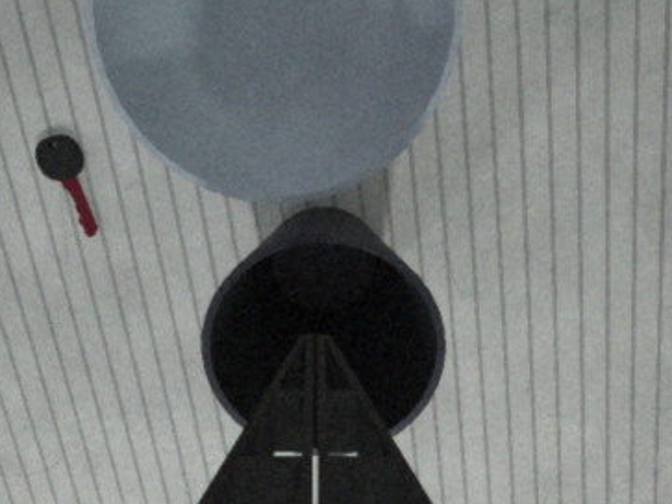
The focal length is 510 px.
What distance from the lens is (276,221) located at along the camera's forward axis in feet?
0.838

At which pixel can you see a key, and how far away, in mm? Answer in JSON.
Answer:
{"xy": [67, 173], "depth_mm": 242}

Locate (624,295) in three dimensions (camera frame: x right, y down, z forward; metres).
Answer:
(0.148, 0.021, 0.272)

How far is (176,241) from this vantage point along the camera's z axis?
258mm

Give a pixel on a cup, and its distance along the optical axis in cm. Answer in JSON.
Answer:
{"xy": [324, 302], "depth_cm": 26.5}

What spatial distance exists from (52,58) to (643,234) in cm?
30.1

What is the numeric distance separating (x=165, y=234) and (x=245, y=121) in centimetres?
7.3

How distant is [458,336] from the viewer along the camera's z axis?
0.910 ft

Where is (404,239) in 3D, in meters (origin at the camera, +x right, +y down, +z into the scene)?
(0.034, -0.007, 0.260)

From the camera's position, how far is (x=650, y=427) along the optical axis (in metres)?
0.297

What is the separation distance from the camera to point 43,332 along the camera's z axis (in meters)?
0.272

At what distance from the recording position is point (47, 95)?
0.766 feet

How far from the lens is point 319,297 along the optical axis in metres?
0.264

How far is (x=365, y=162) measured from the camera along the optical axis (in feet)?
0.685

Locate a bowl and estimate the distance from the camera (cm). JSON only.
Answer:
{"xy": [274, 17], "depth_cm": 22.2}
